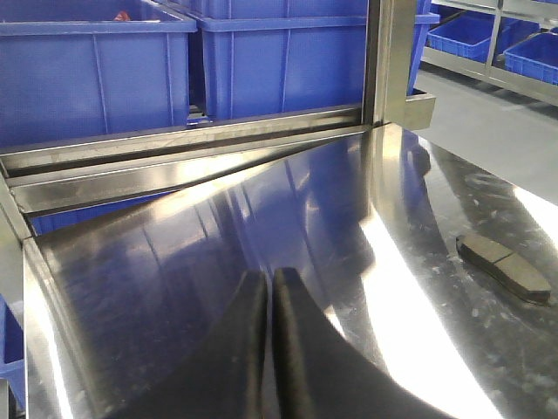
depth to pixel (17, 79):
57 cm.
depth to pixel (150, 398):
6 cm.
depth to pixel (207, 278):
48 cm.
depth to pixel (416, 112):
87 cm.
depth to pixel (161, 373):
38 cm.
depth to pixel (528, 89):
265 cm.
